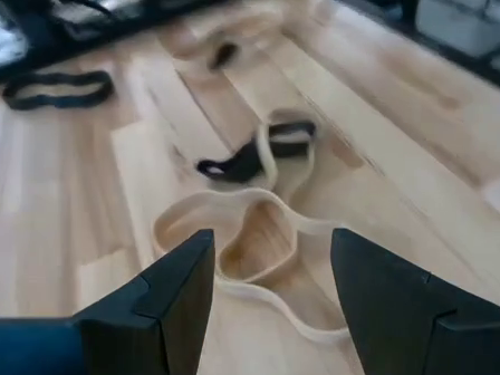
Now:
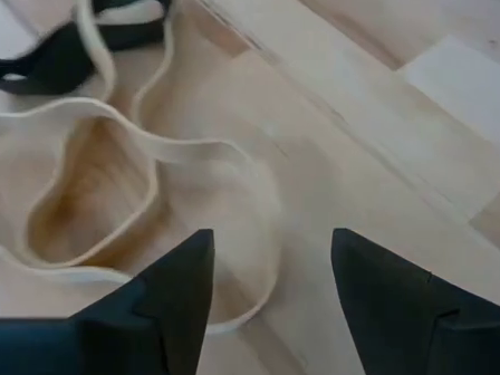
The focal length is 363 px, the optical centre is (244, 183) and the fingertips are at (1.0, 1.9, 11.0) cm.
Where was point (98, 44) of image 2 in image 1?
[268, 154]
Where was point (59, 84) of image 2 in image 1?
[240, 177]
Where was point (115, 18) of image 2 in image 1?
[280, 139]
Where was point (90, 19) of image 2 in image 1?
[266, 139]
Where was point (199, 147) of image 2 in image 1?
[325, 225]
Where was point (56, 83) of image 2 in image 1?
[239, 176]
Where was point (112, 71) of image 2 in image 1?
[274, 171]
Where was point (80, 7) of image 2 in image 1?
[260, 132]
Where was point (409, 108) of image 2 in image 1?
[483, 219]
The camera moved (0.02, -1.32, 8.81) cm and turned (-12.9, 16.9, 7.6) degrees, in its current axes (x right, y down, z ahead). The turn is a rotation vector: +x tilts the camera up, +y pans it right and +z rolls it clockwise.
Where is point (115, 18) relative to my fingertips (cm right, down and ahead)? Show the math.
In image 1: (280, 139)
Lens distortion: small
With the camera's turn undone = (280, 139) rotated by (12.9, -16.9, -7.6) degrees = (158, 53)
Shift in x = 158 − 115 = 43 px
Pixels from centre = 158 − 244 = -86 px
Depth = (focal length × move right − pixels from centre × move ahead) ÷ shift = (363 × 0.02 − (-86) × 8.81) ÷ 43 = (7.26 − (-757.66)) ÷ 43 = 764.92 ÷ 43 = 17.8 cm
Right of the camera = (x − centre x) × depth ÷ focal length = (115 − 244) × 17.8 ÷ 363 = -6.3 cm
Down from the camera = (y − centre y) × depth ÷ focal length = (18 − 183) × 17.8 ÷ 363 = -8.1 cm
Offset = (right, down, depth) − fingertips = (-6.3, -8.1, 17.8) − (1.0, 1.9, 11.0) = (-7.3, -10.0, 6.8) cm
Between the fingers? no
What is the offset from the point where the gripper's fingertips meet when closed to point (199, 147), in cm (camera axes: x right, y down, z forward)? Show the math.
In image 1: (325, 225)
Lens distortion: small
With the camera's turn undone = (325, 225) rotated by (12.9, -16.9, -7.6) degrees = (216, 139)
Shift in x = 216 − 199 = 17 px
Pixels from centre = 216 − 244 = -28 px
Depth = (focal length × move right − pixels from centre × move ahead) ÷ shift = (363 × 0.02 − (-28) × 8.81) ÷ 17 = (7.26 − (-246.68)) ÷ 17 = 253.94 ÷ 17 = 14.9 cm
Right of the camera = (x − centre x) × depth ÷ focal length = (199 − 244) × 14.9 ÷ 363 = -1.8 cm
Down from the camera = (y − centre y) × depth ÷ focal length = (147 − 183) × 14.9 ÷ 363 = -1.5 cm
Offset = (right, down, depth) − fingertips = (-1.8, -1.5, 14.9) − (1.0, 1.9, 11.0) = (-2.8, -3.4, 3.9) cm
Between the fingers? no
